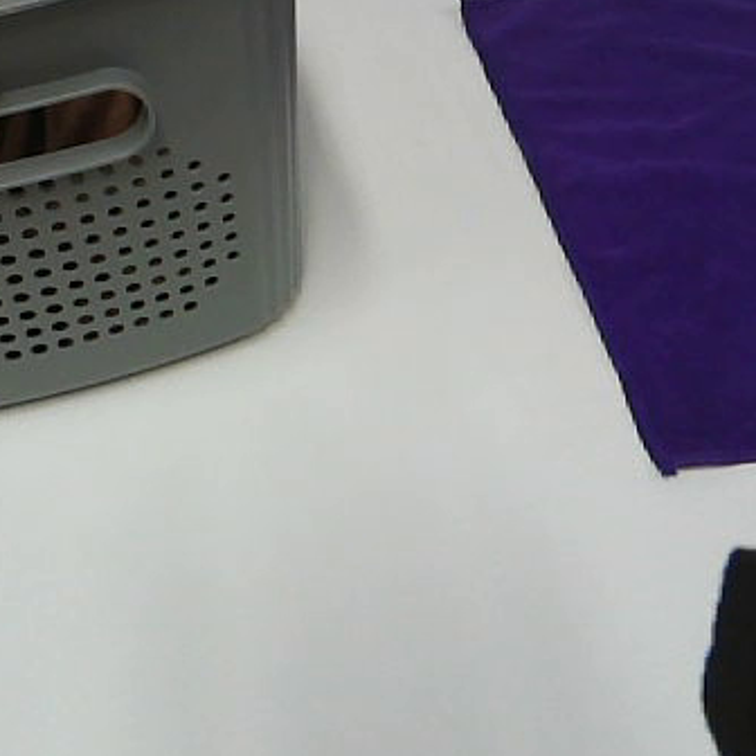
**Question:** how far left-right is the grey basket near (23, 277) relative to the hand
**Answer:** left by 0.09 metres

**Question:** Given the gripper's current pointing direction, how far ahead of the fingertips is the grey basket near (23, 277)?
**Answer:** 0.29 metres

